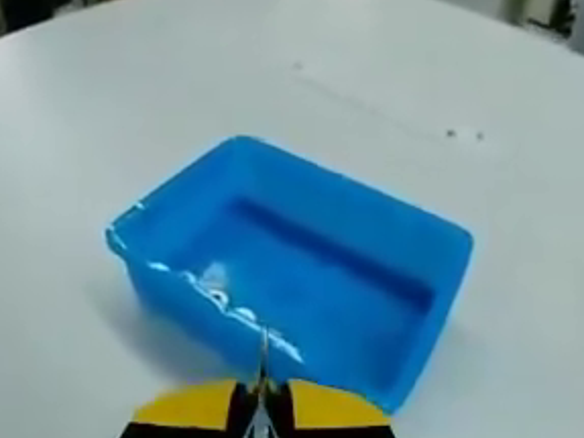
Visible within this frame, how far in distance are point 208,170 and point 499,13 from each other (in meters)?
2.482

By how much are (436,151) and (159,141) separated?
9.83 inches

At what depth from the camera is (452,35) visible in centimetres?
64.5

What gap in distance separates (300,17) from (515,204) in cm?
47.4

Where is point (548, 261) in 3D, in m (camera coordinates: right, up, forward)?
(0.195, -0.037, 0.285)

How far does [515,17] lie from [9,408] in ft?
10.350

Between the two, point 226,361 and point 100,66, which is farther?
point 100,66

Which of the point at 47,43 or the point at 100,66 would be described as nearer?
the point at 100,66

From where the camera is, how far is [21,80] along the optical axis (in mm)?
438

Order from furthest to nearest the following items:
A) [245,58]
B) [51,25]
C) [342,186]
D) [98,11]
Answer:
[98,11]
[51,25]
[245,58]
[342,186]

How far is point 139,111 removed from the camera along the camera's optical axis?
0.395m

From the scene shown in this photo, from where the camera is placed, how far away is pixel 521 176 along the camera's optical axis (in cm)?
36.1

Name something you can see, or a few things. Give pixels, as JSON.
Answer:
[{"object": "tweezers", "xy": [261, 369]}]

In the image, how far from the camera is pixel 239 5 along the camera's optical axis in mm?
674

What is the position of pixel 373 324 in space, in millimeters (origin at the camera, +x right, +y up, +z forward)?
(47, -61, 240)

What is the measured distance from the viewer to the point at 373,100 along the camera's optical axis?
0.438 m

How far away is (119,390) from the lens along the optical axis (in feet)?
0.647

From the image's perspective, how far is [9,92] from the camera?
0.415m
